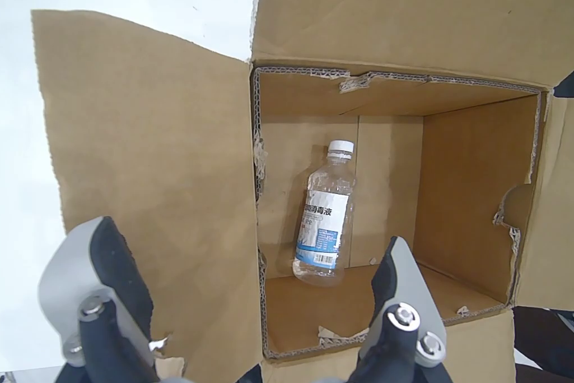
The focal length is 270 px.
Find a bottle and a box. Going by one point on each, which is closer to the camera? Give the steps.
Bottle: pixel (318, 263), depth: about 32.5 cm
Box: pixel (433, 45), depth: about 18.1 cm
Compare the depths: 18.1 < 32.5
Closer to the camera: box
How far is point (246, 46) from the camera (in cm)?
31.7
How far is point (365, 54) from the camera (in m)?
0.182
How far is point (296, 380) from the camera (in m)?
0.227
